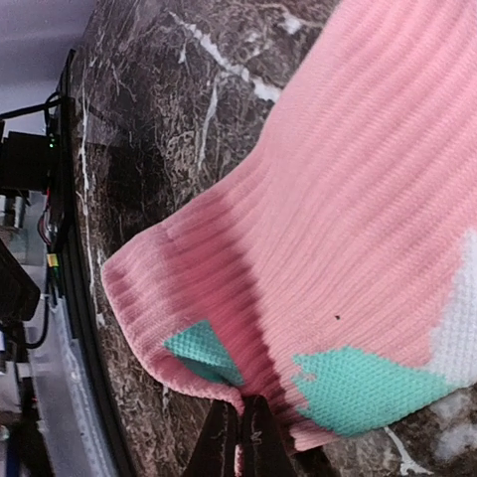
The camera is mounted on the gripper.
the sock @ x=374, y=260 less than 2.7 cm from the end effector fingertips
no
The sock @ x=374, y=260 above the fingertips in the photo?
yes
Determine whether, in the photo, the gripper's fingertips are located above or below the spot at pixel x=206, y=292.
below
